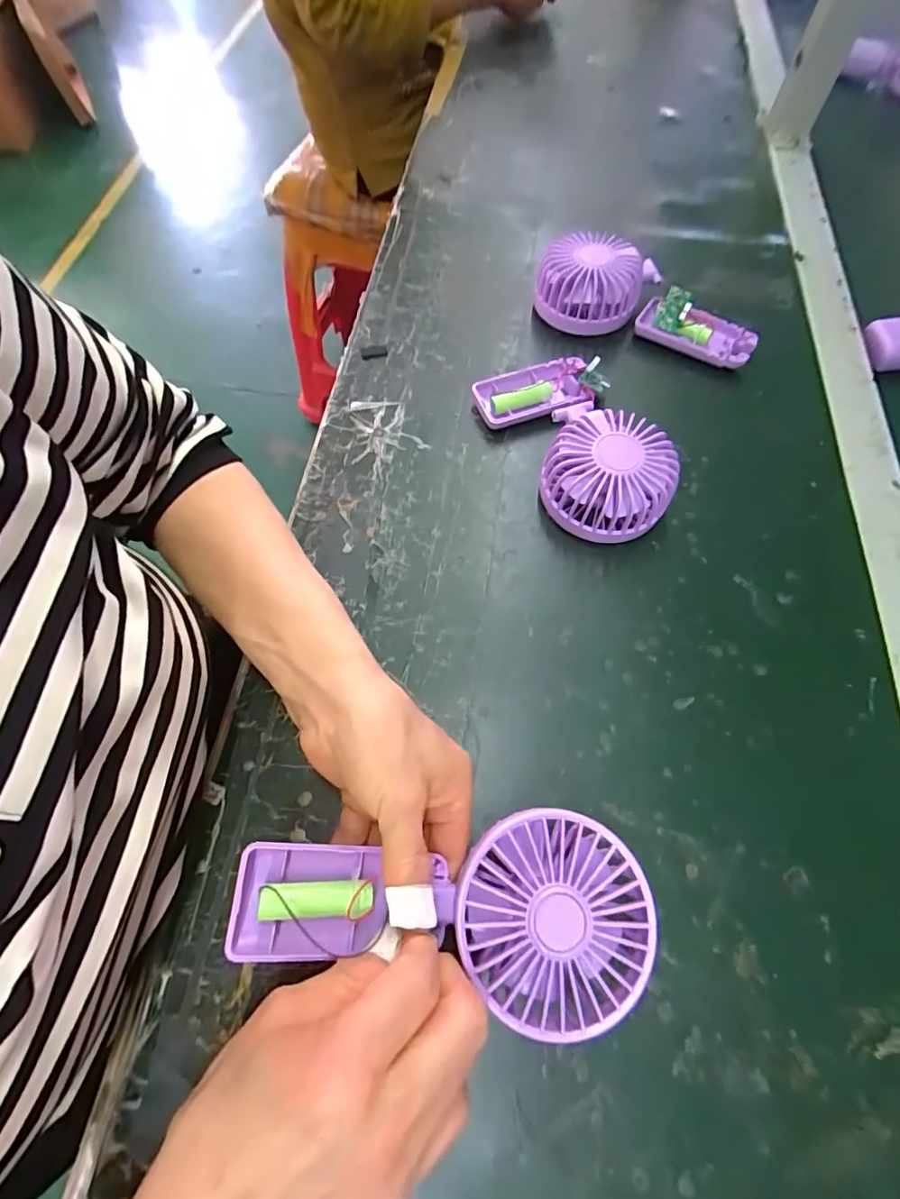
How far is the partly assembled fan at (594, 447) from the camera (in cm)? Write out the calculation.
Edge pixels: (531, 366), (647, 532)
Actual span ≈ 14.5 cm
Apparent span = √((647 - 531)² + (532 - 366)²) = 203 px
Focal length ≈ 520 px
Distance from the camera = focal length × actual span / apparent span = 520 × 14.5 / 203 = 37.1 cm
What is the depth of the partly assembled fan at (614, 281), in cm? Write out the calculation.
Edge pixels: (534, 285), (758, 336)
Actual span ≈ 18.8 cm
Apparent span = √((758 - 534)² + (336 - 285)²) = 230 px
Distance from the camera = focal length × actual span / apparent span = 520 × 18.8 / 230 = 42.5 cm
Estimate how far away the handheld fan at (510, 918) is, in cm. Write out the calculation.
Edge pixels: (241, 854), (655, 962)
Actual span ≈ 18.7 cm
Apparent span = √((655 - 241)² + (962 - 854)²) = 428 px
Distance from the camera = focal length × actual span / apparent span = 520 × 18.7 / 428 = 22.7 cm
